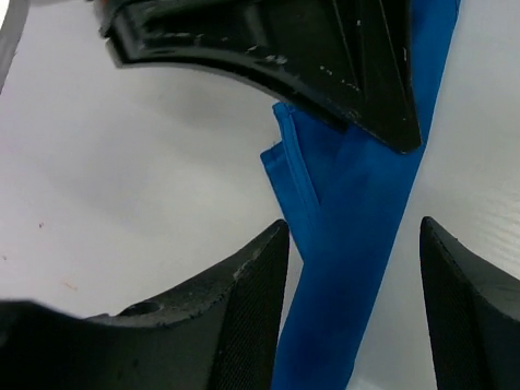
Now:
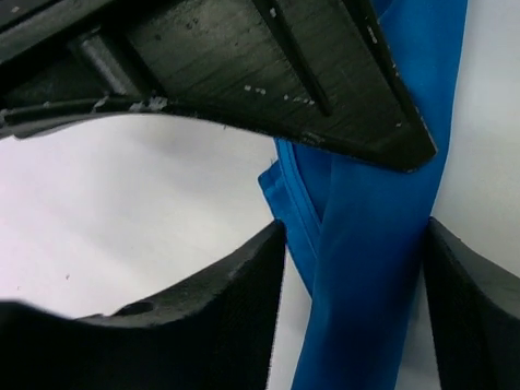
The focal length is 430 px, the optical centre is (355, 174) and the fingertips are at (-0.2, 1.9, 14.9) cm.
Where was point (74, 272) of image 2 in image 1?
[49, 221]
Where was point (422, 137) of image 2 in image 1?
[415, 130]
